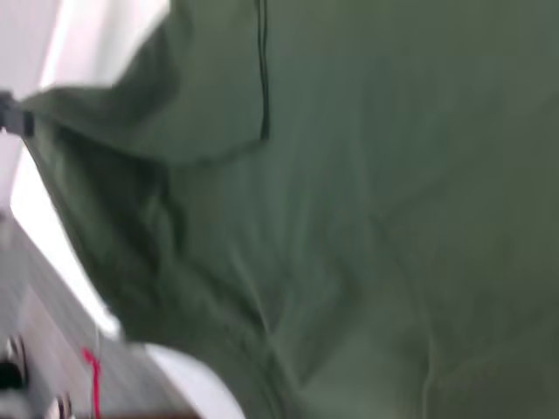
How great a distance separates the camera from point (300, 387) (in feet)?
1.099

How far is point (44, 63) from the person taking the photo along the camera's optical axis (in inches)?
32.58

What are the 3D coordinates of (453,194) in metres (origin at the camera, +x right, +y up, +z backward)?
(0.089, 0.009, -0.278)

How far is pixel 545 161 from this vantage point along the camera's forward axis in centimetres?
24.6

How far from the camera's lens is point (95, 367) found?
87.89 inches

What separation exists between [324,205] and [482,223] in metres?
0.108

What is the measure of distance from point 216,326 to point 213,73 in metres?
0.213

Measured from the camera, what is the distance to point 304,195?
0.359 metres

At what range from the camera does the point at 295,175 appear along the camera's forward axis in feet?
1.207

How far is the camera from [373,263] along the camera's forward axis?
1.025 feet

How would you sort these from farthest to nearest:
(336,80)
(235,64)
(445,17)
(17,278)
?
(17,278)
(235,64)
(336,80)
(445,17)

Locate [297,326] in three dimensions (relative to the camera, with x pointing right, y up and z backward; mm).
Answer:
(8, -74, -341)

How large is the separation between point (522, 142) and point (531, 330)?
8.8cm

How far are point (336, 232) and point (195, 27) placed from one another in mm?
261

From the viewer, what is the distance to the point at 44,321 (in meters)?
2.659

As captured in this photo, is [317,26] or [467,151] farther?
[317,26]

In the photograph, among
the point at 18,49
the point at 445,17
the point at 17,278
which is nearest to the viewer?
the point at 445,17

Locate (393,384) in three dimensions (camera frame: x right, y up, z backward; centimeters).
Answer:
(5.9, -9.4, -28.9)

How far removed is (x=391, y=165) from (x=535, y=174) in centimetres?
8.1

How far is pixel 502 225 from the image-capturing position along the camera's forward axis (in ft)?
0.843

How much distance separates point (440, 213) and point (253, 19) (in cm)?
23.6

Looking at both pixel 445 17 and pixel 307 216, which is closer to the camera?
pixel 445 17
